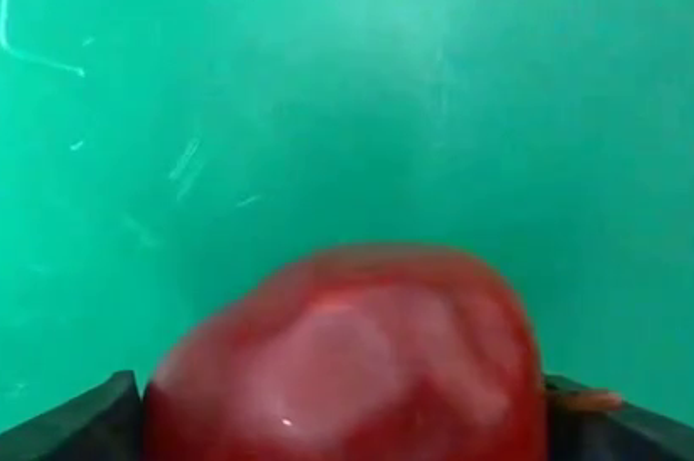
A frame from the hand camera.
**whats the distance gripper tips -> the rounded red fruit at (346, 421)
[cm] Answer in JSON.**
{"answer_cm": 2.6}

